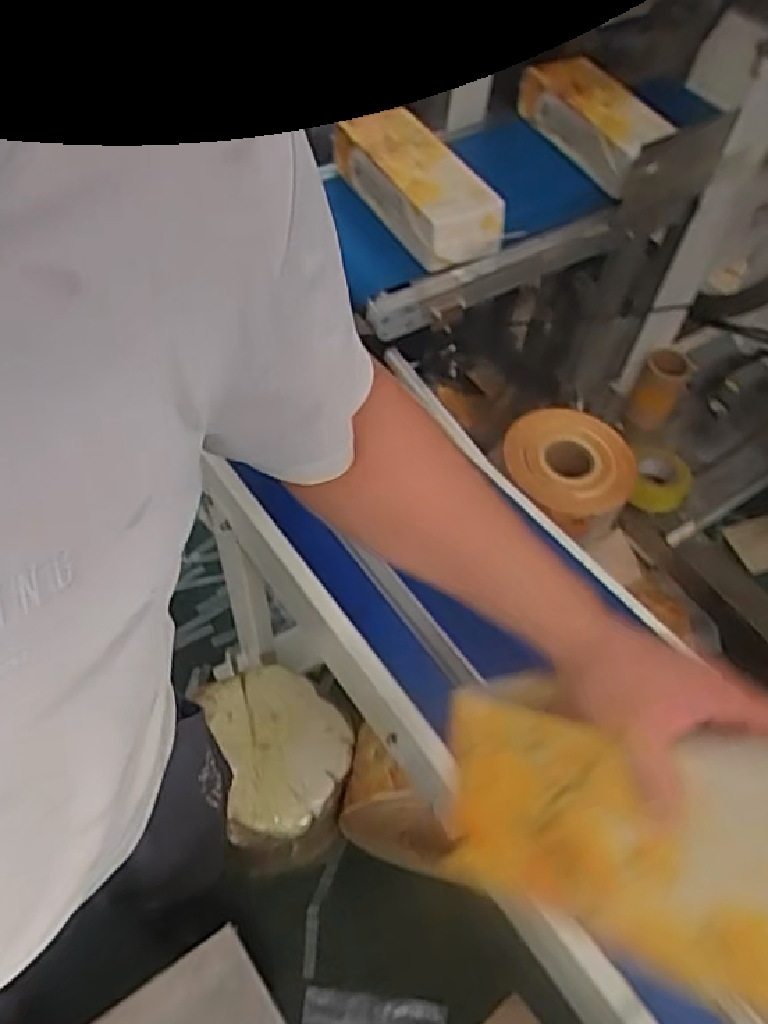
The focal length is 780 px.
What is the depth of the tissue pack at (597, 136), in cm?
143.6
